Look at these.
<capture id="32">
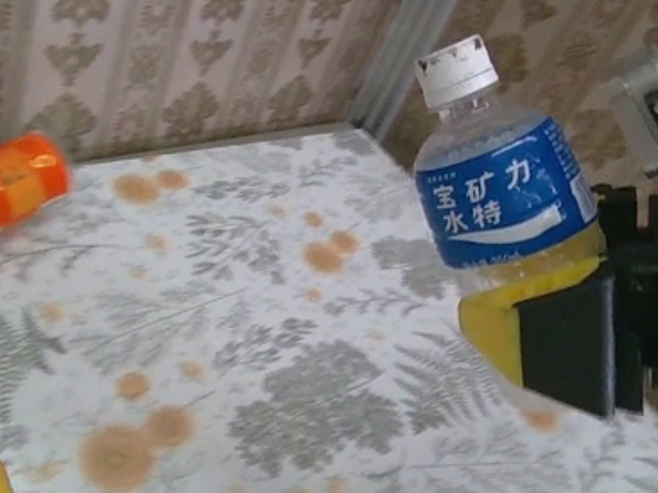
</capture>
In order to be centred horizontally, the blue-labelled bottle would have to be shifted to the left.
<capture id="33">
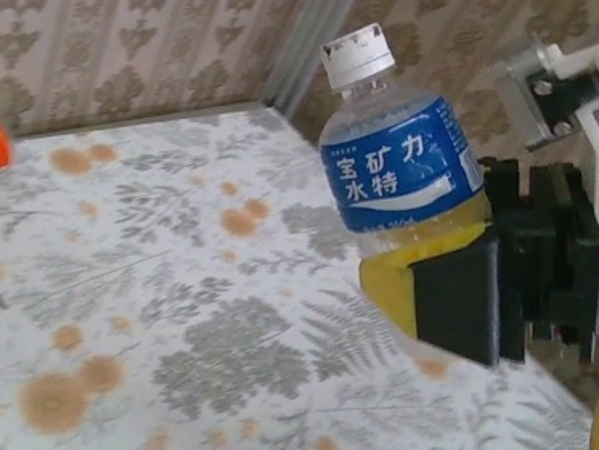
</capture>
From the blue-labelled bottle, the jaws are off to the left as seen in the photo.
